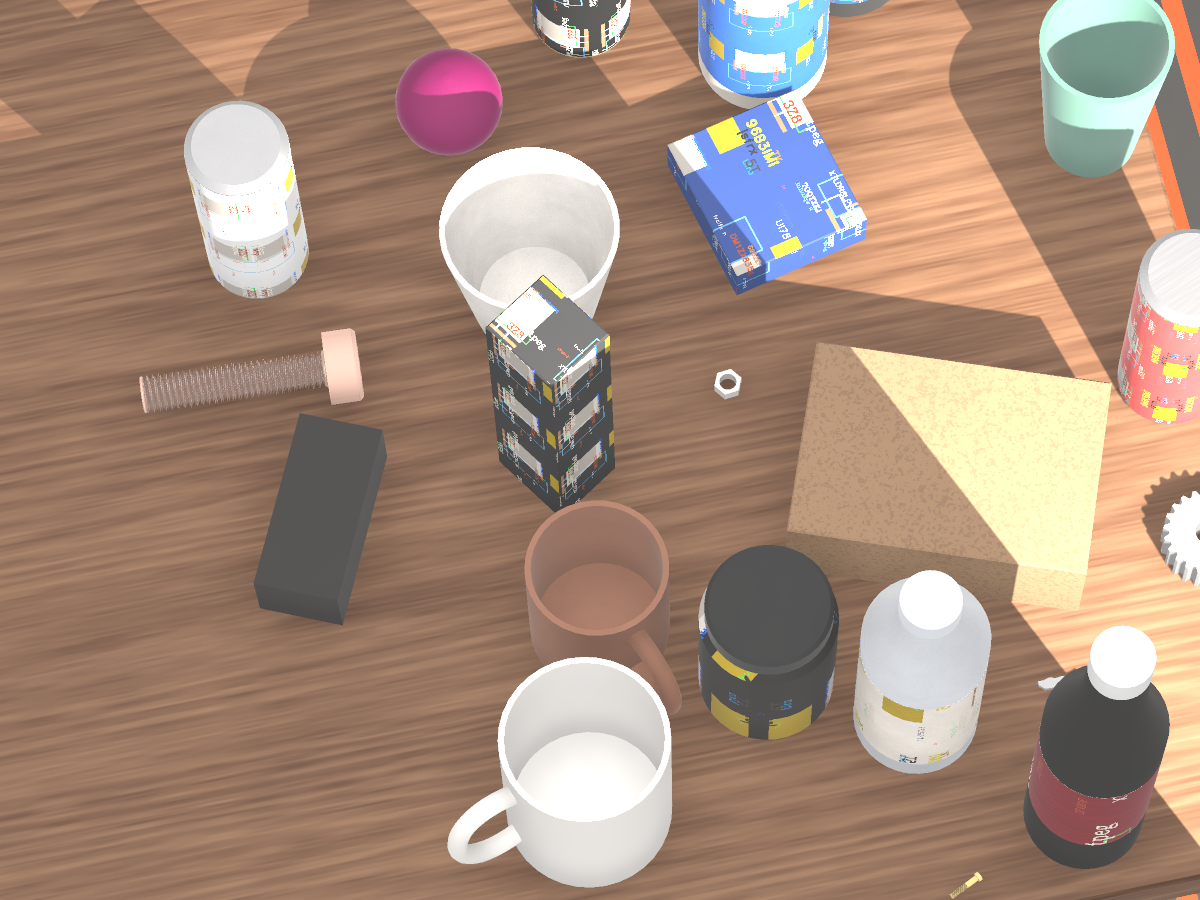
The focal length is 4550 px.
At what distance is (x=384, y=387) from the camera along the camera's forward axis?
2376 millimetres

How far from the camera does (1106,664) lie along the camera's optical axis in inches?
81.33

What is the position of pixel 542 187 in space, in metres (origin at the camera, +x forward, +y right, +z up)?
(2.353, -0.030, 0.136)

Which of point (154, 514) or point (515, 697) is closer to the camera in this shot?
point (515, 697)

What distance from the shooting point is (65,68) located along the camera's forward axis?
2450 millimetres

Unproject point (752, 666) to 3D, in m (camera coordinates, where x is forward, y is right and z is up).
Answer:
(2.202, 0.074, -0.105)

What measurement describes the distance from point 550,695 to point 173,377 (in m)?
0.282

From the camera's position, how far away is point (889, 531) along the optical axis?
2.281 metres

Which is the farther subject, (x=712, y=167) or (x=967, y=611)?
(x=712, y=167)

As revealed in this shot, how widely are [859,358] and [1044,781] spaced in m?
0.255

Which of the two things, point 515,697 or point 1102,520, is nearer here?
point 515,697

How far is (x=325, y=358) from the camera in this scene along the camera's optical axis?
2.341 m

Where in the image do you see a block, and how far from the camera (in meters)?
(320, 519), 2.309 meters

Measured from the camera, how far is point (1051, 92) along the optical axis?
7.664 feet

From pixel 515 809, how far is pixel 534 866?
0.228ft

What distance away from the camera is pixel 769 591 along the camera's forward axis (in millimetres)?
2212

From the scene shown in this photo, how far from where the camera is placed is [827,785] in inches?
90.10

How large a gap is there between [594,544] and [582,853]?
6.83 inches
